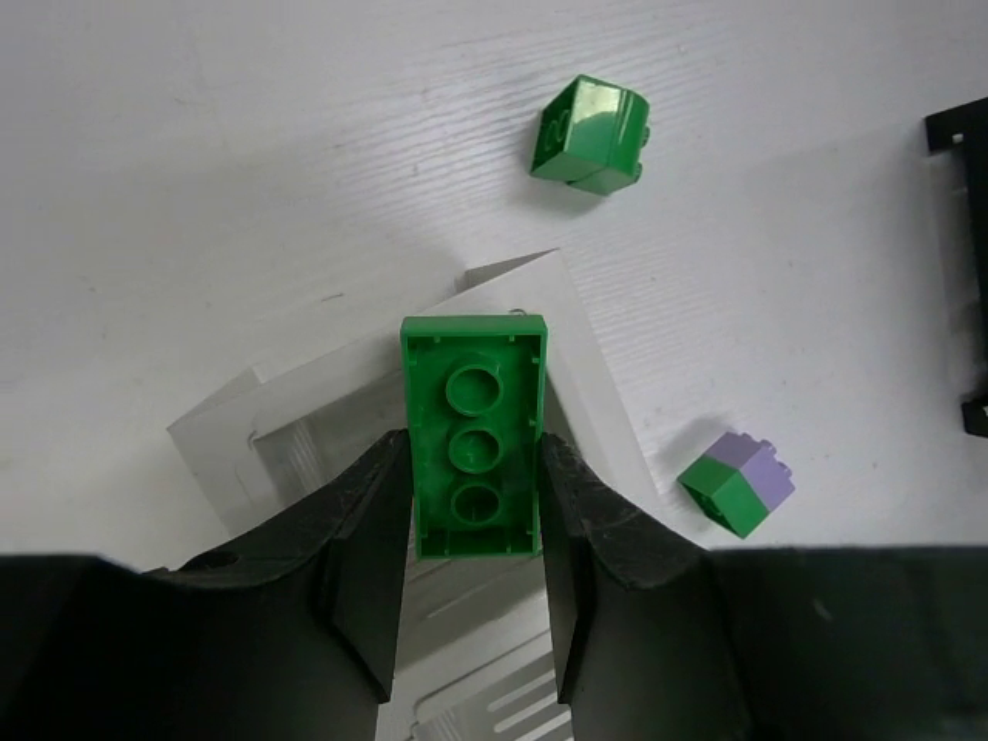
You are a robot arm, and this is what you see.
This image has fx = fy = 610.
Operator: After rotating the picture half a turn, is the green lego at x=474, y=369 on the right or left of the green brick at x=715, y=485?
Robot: right
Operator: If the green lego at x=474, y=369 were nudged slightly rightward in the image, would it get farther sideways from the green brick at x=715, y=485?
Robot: no
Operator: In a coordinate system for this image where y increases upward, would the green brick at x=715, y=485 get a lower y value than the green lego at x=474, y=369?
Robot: yes
